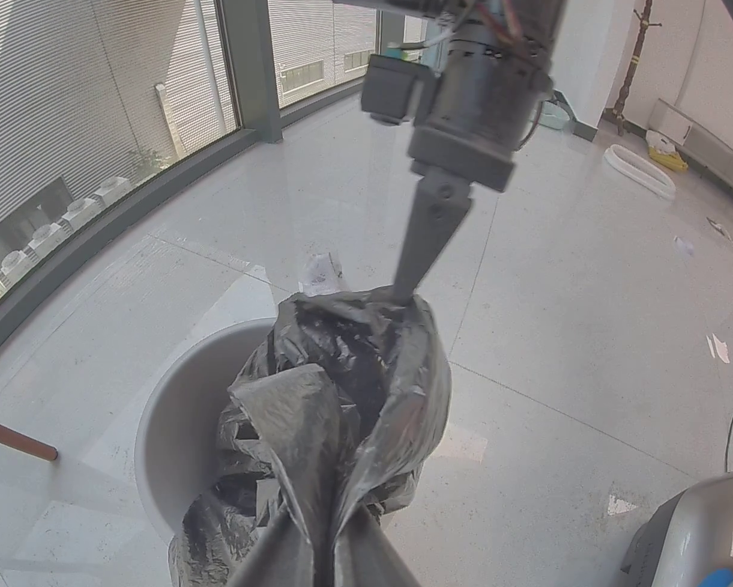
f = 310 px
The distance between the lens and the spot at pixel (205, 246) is 28.2 inches.
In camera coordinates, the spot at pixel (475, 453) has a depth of 17.5 inches.
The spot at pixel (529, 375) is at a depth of 21.6 inches.
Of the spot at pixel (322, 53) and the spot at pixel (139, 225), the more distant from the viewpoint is the spot at pixel (322, 53).
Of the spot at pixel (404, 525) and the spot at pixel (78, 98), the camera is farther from the spot at pixel (78, 98).
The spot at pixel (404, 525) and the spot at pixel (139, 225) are 38.5 inches apart.
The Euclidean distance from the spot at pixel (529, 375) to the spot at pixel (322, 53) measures 66.6 inches.
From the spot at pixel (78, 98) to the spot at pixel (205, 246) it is 22.1 inches.
